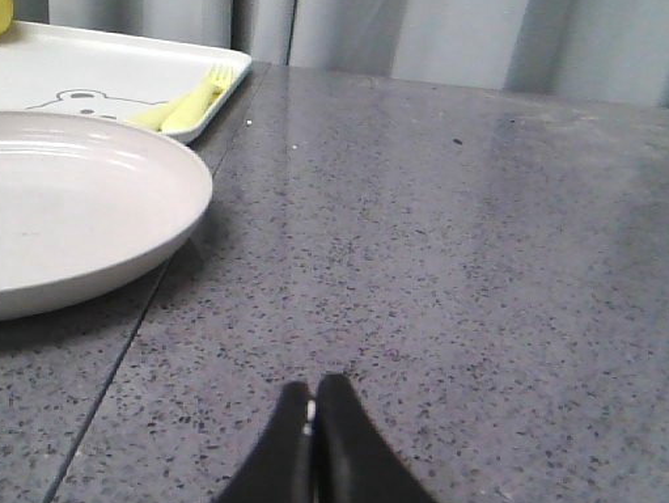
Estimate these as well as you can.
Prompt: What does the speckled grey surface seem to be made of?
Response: Granite or similar stone

Prompt: Please tell me the depth of the point seen at (21, 206) as seen from the camera. (in millimetres) Format: JSON
Response: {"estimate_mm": 315}

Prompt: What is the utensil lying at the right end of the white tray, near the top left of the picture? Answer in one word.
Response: fork

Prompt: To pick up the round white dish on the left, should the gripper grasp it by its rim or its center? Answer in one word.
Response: rim

Prompt: The faint bear drawing seen at (80, 101) is how far from the camera? (in millimetres) Format: JSON
Response: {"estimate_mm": 475}

Prompt: i need the depth for the pale yellow fork seen at (189, 104)
(in millimetres) Format: JSON
Response: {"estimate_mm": 462}

